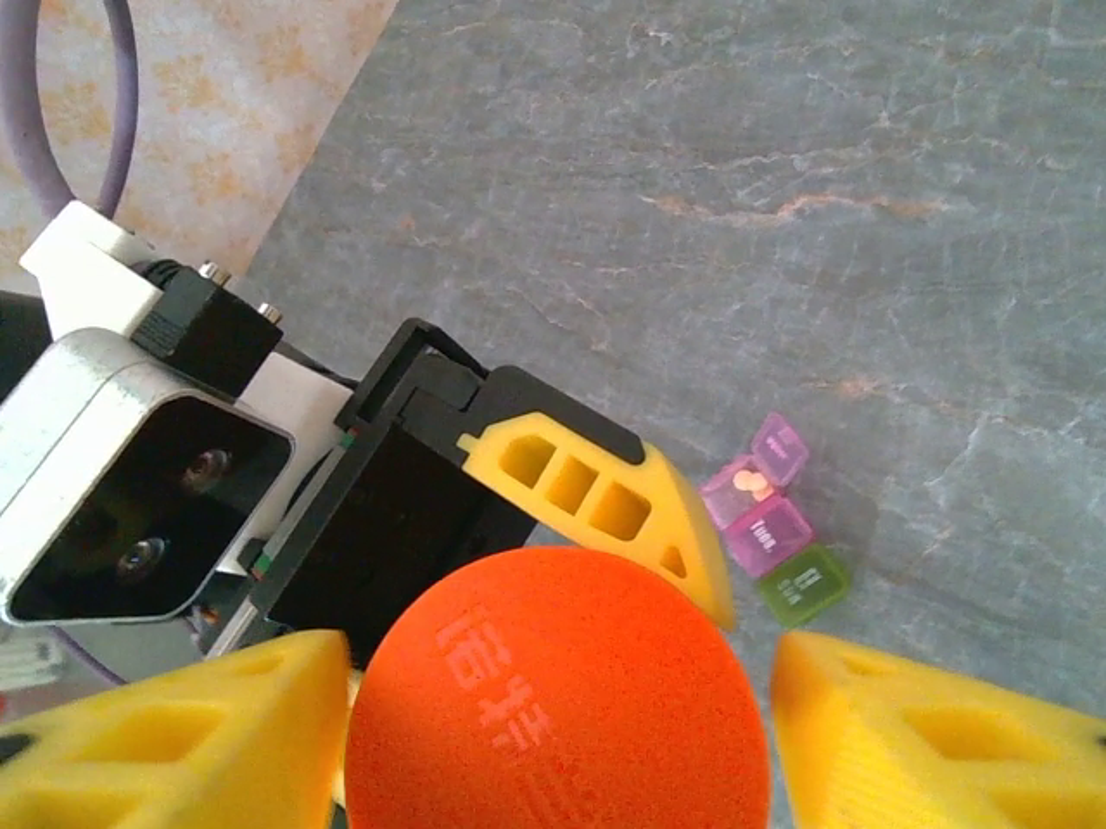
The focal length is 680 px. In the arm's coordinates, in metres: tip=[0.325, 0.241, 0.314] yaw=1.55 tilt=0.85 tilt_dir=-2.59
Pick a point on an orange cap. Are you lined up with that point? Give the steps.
Orange cap: at (550, 689)
Going straight down, the gripper lands at: (562, 662)
Gap right in the image ≈ 0.007 m
Gap up in the image ≈ -0.001 m
Image right, in the arm's axes = (cos(yaw), sin(yaw)) = (cos(1.55), sin(1.55)) = (0.021, 1.000)
Image up, in the arm's axes = (-sin(yaw), cos(yaw)) = (-1.000, 0.021)
Move = gap right · image right + gap up · image up = 0.007 · (0.021, 1.000) + (-0.001) · (-1.000, 0.021) = (0.001, 0.007) m
New position = tip + move = (0.325, 0.241) + (0.001, 0.007) = (0.326, 0.248) m
Distance to move = √(0.001² + 0.007²) = 0.007 m
Lined up (within 0.02 m)? 0.007 < 0.02, so yes
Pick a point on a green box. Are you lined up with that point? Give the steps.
Green box: at (807, 582)
Going straight down, the gripper lands at: (562, 662)
Gap right in the image ≈ -0.025 m, after correcting for the viewing angle (in raw pixels, the point is right of the landing spot)
Gap up in the image ≈ 0.004 m
Image right, in the arm's axes = (cos(yaw), sin(yaw)) = (cos(1.55), sin(1.55)) = (0.021, 1.000)
Image up, in the arm's axes = (-sin(yaw), cos(yaw)) = (-1.000, 0.021)
Move = gap right · image right + gap up · image up = -0.025 · (0.021, 1.000) + 0.004 · (-1.000, 0.021) = (-0.005, -0.025) m
New position = tip + move = (0.325, 0.241) + (-0.005, -0.025) = (0.320, 0.216) m
Distance to move = √((-0.005)² + (-0.025)²) = 0.025 m
Lined up (within 0.02 m)? 0.025 ≥ 0.02, so no
